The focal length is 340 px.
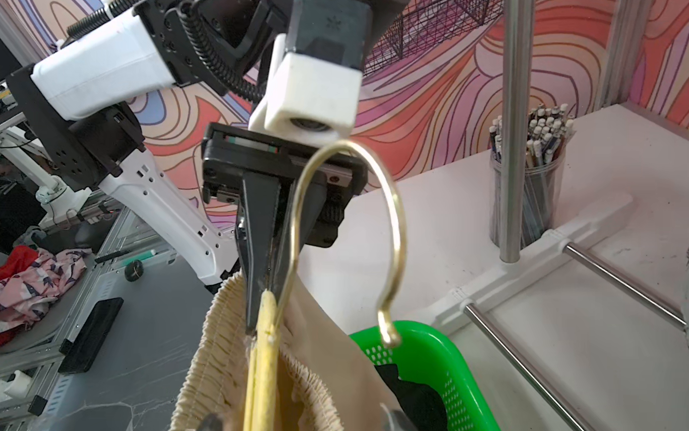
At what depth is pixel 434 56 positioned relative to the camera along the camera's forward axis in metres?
0.703

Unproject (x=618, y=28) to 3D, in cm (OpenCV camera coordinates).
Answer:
(49.5, -31.7, 72.2)

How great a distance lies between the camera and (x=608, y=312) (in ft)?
1.523

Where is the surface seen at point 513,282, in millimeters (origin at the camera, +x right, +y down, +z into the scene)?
(227, 88, 497)

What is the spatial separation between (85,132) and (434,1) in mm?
582

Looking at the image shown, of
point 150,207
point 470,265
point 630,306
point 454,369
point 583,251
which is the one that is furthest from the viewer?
point 470,265

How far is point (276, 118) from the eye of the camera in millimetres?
145

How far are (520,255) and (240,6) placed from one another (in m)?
0.455

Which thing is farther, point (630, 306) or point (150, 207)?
point (630, 306)

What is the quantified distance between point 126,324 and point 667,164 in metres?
1.023

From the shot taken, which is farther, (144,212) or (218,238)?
(218,238)

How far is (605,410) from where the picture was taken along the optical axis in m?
0.390

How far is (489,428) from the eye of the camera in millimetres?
315

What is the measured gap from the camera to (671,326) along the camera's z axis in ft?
1.436

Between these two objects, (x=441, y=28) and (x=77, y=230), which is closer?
(x=441, y=28)

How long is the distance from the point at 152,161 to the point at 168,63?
195mm

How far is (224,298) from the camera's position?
199 mm

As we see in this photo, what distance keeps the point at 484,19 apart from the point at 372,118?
24.7 centimetres

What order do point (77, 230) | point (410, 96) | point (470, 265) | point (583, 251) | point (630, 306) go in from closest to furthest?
point (630, 306)
point (583, 251)
point (470, 265)
point (410, 96)
point (77, 230)

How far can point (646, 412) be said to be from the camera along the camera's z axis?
0.382 m

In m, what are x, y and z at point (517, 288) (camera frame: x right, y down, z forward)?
(0.237, 0.097, 0.506)

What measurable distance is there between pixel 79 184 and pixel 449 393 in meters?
0.482

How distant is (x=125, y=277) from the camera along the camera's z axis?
2.543ft
